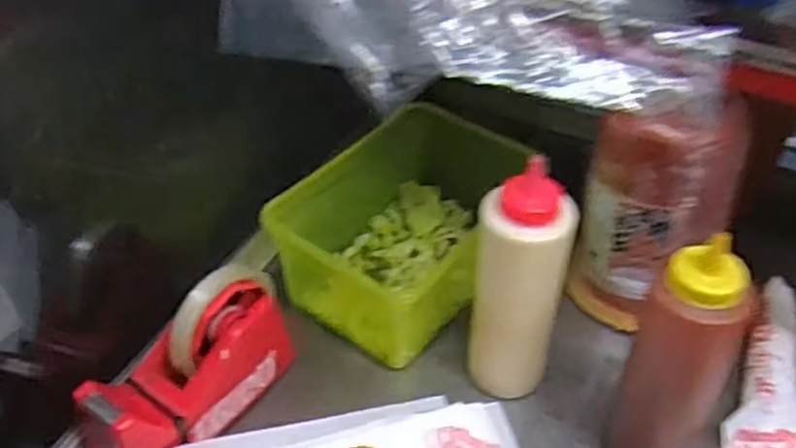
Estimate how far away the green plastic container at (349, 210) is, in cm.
64.9
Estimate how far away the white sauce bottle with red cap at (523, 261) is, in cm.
53.2
